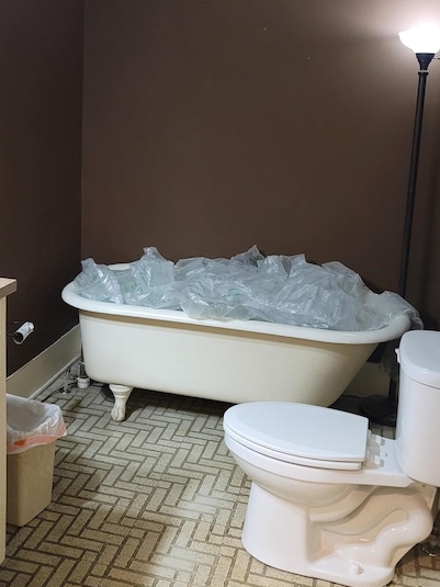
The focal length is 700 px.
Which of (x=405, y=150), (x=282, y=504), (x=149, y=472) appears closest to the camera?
(x=282, y=504)

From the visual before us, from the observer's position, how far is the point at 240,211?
333 cm

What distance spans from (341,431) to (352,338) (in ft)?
1.85

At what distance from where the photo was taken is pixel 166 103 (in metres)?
3.29

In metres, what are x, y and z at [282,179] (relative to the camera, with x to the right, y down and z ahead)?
(0.29, -0.54, 3.25)

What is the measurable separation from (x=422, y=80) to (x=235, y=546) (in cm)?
193

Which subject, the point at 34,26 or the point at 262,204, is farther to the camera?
the point at 262,204

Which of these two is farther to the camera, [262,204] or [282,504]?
[262,204]

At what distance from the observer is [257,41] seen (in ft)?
10.3

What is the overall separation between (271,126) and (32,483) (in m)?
1.88

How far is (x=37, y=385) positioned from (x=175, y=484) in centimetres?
91

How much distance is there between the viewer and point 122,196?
11.2 ft

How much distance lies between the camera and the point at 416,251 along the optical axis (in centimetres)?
321

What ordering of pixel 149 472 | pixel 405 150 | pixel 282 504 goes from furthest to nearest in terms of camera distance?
pixel 405 150 > pixel 149 472 > pixel 282 504

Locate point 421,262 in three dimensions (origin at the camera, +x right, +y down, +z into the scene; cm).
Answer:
(91, -14, 322)

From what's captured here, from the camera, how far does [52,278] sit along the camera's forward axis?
10.5ft

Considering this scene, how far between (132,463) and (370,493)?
944 millimetres

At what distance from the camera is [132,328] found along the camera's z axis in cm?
284

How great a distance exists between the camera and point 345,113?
3.14m

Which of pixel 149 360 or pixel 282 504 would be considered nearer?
pixel 282 504

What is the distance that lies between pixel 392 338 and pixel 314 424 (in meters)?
0.69

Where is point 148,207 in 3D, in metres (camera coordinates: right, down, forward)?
(-0.35, -0.42, 3.42)

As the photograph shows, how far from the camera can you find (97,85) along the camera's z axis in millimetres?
3319
